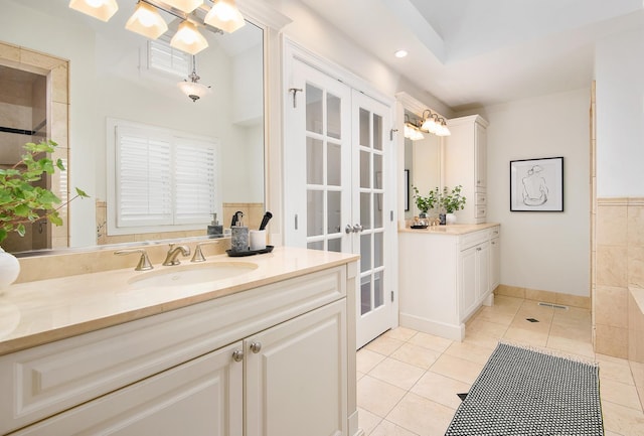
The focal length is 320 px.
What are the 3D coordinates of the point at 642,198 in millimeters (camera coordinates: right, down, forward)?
(2282, -136, 2271)

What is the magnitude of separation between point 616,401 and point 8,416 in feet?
8.96

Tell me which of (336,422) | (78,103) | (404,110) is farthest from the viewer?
(404,110)

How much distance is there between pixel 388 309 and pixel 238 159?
6.43ft

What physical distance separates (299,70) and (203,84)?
27.0 inches

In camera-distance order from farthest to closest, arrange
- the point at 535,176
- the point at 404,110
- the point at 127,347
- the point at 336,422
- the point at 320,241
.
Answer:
the point at 535,176
the point at 404,110
the point at 320,241
the point at 336,422
the point at 127,347

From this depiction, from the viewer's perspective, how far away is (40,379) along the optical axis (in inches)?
25.4

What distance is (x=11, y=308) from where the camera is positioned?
0.78m

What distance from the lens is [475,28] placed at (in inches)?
107

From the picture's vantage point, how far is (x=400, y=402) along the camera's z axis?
6.17 ft

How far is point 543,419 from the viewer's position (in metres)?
1.69

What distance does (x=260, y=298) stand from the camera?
1.07 metres

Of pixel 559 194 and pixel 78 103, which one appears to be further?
pixel 559 194

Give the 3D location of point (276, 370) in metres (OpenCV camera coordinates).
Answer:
(-0.16, 0.53, 1.12)

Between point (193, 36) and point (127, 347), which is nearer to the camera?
point (127, 347)

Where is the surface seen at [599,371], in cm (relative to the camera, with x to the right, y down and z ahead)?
(191, 106, 220)

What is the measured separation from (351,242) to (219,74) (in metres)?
1.47

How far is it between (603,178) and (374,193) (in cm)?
171

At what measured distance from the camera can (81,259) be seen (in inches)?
46.4

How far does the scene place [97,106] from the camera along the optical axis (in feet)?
4.03

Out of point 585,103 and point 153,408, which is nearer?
point 153,408

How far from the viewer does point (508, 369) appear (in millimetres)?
2221

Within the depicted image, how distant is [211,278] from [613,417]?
2.24 m
